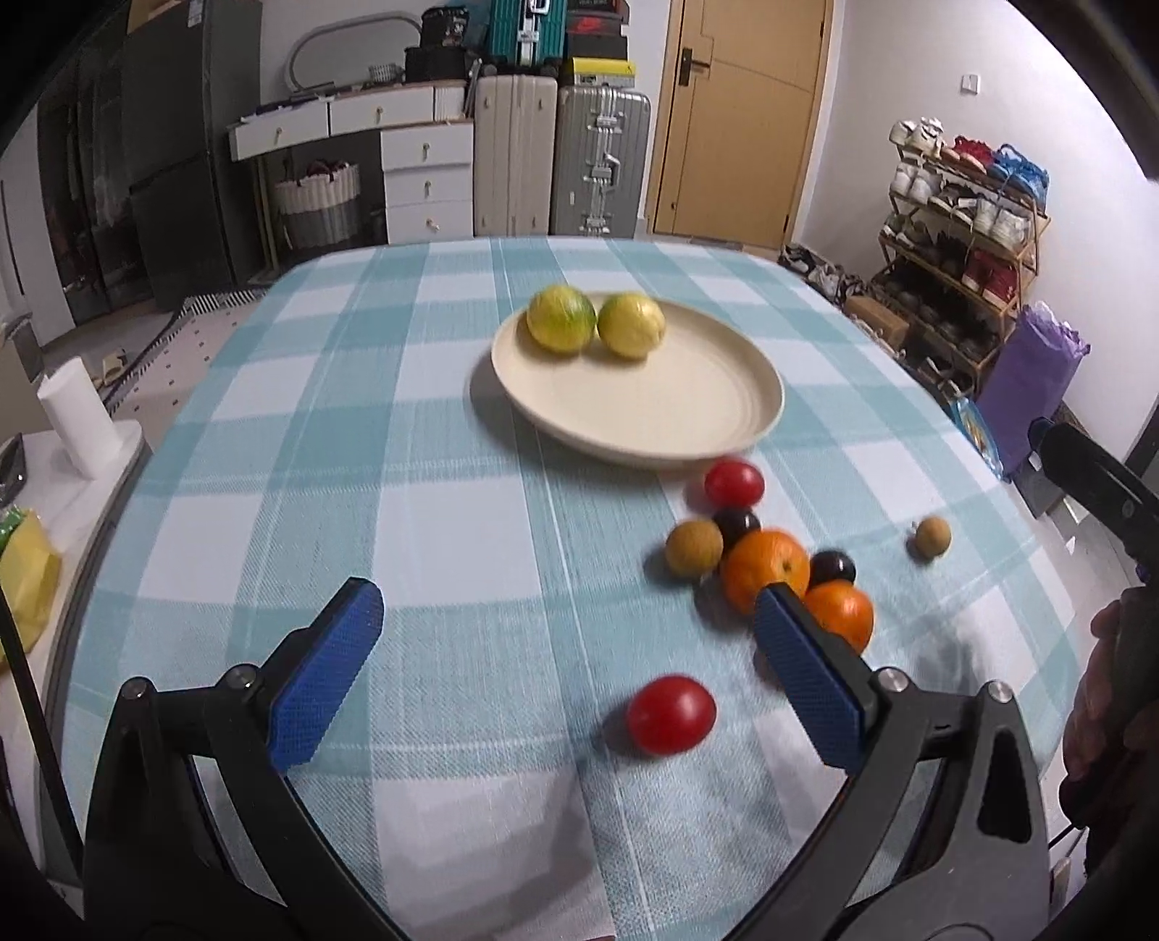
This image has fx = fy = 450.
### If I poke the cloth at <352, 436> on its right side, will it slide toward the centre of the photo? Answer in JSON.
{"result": "no"}

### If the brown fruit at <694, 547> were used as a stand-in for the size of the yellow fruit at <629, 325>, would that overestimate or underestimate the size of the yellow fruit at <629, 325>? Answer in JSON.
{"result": "underestimate"}

